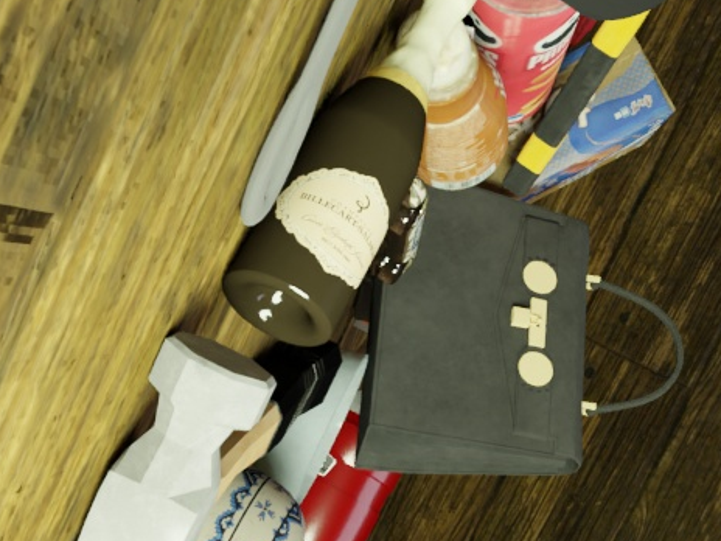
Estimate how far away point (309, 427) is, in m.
0.83
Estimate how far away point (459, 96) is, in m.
0.66
